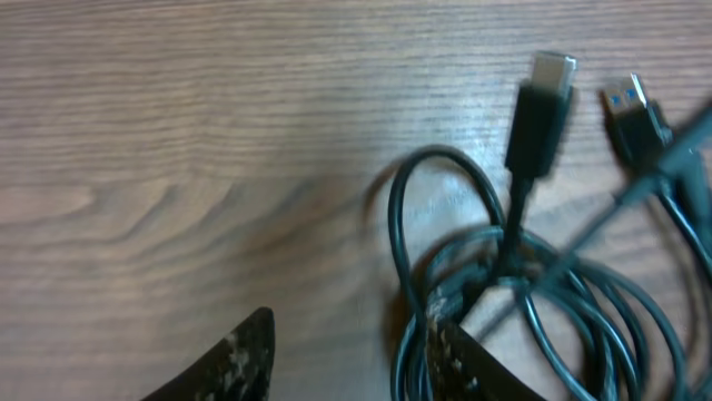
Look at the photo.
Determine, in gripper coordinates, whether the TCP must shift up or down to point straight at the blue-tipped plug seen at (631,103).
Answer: up
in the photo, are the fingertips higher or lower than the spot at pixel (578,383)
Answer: higher
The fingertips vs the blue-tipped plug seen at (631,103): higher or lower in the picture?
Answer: lower
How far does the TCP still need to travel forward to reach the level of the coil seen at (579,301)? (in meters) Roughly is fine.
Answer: approx. 0.05 meters
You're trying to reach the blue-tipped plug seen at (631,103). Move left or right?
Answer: right
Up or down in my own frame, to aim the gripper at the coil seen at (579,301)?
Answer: down
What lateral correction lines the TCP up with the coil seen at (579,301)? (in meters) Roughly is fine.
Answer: 0.09 meters to the right
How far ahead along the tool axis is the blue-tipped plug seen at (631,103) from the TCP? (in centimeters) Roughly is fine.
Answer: approx. 9 centimeters
